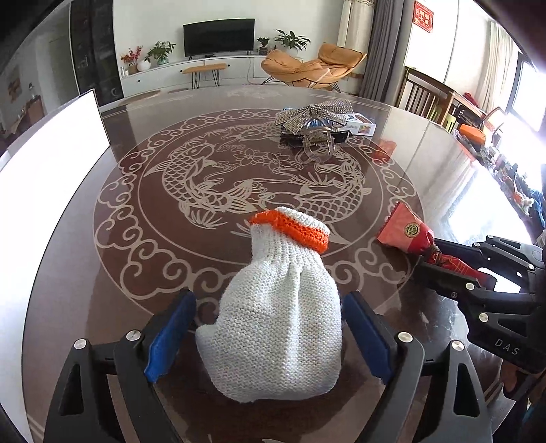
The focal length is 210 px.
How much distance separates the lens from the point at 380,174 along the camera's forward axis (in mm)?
241

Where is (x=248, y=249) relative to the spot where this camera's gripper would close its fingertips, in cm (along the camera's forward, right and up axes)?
(3.3, -1.3, 2.5)

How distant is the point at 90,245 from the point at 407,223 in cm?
29.2

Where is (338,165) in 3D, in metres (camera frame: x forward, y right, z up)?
(0.242, 0.091, 0.089)

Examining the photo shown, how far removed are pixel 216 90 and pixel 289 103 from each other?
0.687 feet

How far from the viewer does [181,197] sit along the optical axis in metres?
0.194

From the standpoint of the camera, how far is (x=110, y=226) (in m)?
0.169

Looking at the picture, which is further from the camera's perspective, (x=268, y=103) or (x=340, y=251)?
(x=268, y=103)

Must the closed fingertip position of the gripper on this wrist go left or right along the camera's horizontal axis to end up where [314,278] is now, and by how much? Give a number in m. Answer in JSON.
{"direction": "right", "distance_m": 0.024}

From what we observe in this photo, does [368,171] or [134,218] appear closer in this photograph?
[134,218]

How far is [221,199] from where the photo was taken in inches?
7.65

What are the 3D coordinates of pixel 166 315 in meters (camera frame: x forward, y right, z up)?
(0.087, -0.048, -0.038)

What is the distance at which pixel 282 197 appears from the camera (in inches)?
7.88

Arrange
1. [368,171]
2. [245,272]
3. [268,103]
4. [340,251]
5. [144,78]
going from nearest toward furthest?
[245,272], [340,251], [368,171], [268,103], [144,78]

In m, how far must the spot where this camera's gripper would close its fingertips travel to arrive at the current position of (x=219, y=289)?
0.035

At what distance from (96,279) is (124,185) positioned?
125 mm

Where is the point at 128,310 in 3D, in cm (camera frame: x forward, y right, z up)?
(12.5, -10.3, -5.5)

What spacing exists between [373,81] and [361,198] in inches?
126.15

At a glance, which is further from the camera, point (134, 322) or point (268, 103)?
point (268, 103)

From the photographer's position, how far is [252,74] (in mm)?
2199

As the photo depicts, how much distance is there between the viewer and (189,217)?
180 mm

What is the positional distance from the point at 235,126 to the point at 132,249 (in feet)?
0.780

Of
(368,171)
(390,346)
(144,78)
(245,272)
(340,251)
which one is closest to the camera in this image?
(390,346)

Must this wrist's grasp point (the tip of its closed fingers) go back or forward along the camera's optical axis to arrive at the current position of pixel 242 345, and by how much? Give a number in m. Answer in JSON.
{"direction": "back", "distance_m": 0.050}

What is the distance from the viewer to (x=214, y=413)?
92 millimetres

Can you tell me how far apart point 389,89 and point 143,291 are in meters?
3.204

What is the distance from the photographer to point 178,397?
0.095m
